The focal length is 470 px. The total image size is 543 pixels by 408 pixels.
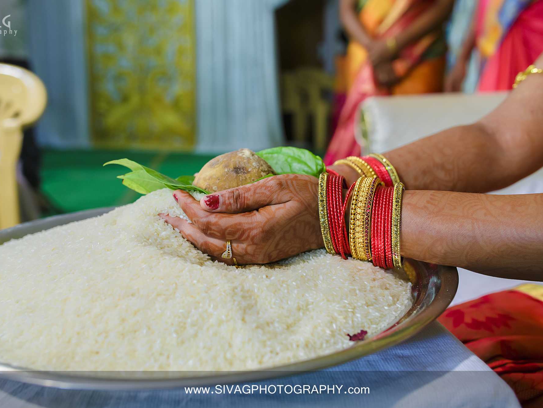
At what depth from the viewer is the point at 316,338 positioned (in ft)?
1.21

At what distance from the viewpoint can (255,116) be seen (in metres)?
4.13

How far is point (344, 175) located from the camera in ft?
2.02

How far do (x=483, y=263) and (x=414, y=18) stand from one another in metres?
1.78

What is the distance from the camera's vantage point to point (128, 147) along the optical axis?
13.8 feet

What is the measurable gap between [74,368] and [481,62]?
1.98m

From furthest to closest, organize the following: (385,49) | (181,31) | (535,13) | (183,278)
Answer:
(181,31) → (385,49) → (535,13) → (183,278)

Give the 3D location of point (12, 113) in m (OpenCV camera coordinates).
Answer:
(-0.87, -0.30, 1.55)

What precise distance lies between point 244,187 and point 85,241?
174 mm

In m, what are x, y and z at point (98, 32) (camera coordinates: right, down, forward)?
(-1.51, -1.50, 4.05)

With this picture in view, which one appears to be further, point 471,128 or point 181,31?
point 181,31

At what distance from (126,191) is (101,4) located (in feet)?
6.82

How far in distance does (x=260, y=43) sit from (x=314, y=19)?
2.17ft

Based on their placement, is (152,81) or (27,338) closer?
(27,338)

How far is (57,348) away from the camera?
0.34 m

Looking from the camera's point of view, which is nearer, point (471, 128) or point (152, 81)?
point (471, 128)

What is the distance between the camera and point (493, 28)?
1721mm

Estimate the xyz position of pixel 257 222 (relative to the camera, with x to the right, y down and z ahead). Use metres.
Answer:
(-0.01, 0.02, 0.47)

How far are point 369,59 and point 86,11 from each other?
2999 millimetres

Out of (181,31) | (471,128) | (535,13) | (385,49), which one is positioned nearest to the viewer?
(471,128)

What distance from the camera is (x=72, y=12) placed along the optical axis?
3979 mm

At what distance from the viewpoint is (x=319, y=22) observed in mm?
4306

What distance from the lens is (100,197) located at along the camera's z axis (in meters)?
2.64
